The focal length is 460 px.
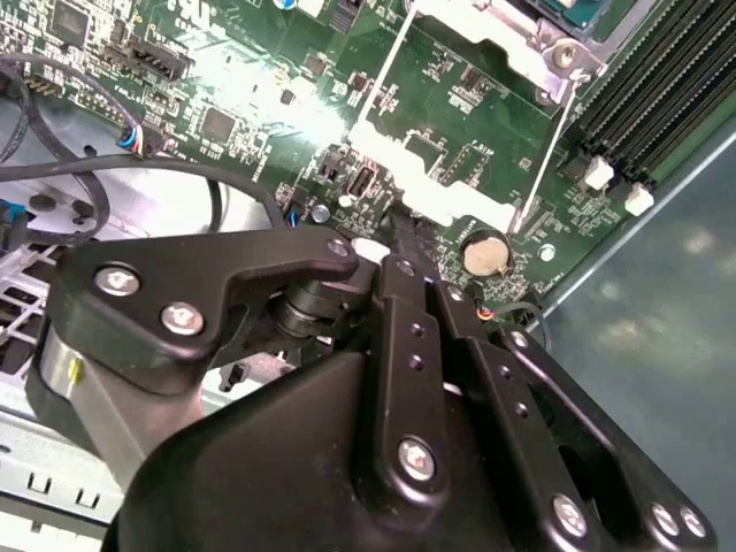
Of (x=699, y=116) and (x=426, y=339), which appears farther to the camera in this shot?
(x=699, y=116)

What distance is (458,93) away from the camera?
16.6cm

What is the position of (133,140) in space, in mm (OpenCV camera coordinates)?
(-84, -48, 164)

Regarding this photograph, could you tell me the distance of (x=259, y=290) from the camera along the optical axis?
0.095 meters

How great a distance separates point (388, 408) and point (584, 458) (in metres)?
0.054

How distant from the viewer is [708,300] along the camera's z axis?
5.69 inches

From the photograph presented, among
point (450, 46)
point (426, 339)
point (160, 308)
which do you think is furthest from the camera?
point (450, 46)

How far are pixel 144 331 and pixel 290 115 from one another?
0.128m

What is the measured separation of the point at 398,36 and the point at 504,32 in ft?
0.117

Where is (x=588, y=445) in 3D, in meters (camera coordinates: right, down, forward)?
(0.047, 0.036, 0.096)

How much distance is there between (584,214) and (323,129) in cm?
11.4

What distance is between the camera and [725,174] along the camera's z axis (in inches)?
6.30

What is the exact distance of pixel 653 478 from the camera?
8.8 cm

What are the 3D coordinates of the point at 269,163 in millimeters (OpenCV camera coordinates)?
(-39, -45, 185)

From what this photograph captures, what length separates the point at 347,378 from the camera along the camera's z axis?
82 mm

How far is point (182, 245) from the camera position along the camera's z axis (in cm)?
8.7

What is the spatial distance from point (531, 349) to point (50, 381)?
0.343 feet

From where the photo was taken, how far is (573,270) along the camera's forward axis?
0.207 m

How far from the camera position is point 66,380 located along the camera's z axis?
7.2 centimetres

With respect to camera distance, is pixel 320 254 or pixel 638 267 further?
pixel 638 267

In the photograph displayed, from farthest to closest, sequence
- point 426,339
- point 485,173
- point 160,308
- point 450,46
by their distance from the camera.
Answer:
1. point 485,173
2. point 450,46
3. point 426,339
4. point 160,308

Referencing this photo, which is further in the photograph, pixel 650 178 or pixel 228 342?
pixel 650 178

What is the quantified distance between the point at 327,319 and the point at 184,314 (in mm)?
45
